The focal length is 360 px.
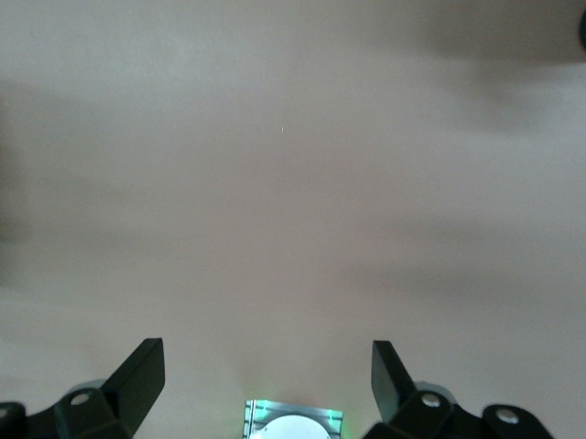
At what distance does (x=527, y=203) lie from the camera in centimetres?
55.7

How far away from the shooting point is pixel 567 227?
1.846 feet

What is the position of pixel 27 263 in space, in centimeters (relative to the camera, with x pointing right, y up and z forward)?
(-49.3, -7.9, 64.6)

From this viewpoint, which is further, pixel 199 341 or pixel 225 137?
pixel 199 341

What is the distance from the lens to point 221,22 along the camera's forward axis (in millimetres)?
516

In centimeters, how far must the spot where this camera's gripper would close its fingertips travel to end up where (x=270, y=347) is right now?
52.8

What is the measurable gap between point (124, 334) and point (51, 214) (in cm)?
25.7

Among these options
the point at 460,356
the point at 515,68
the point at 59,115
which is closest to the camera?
the point at 515,68

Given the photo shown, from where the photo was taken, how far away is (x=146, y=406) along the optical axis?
0.437 ft

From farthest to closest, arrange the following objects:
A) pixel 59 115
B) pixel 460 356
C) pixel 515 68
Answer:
pixel 460 356, pixel 59 115, pixel 515 68

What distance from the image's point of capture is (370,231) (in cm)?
58.7

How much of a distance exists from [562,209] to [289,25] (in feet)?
1.671

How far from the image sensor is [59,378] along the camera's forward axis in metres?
0.713

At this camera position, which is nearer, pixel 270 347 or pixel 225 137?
pixel 225 137

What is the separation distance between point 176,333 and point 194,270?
0.138 meters

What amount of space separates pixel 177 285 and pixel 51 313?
26.2 cm

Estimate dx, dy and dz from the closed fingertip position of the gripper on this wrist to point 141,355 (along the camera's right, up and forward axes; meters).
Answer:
(-0.047, 0.009, -0.031)

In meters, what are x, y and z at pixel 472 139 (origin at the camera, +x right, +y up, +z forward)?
(0.270, 0.124, 0.537)

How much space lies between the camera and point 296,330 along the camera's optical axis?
0.647 meters

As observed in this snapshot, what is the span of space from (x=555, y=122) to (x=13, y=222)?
0.909 m

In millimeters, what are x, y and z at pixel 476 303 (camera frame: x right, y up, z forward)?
(313, -142, 608)

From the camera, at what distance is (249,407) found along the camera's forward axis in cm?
70.1

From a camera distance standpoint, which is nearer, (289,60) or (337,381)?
(289,60)

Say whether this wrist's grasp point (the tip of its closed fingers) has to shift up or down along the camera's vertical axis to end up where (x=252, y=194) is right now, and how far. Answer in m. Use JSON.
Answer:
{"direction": "up", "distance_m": 0.103}

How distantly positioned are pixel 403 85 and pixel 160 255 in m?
0.487

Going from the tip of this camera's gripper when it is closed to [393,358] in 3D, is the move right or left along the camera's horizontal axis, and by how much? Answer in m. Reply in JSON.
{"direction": "right", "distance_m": 0.047}

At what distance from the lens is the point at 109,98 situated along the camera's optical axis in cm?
55.7
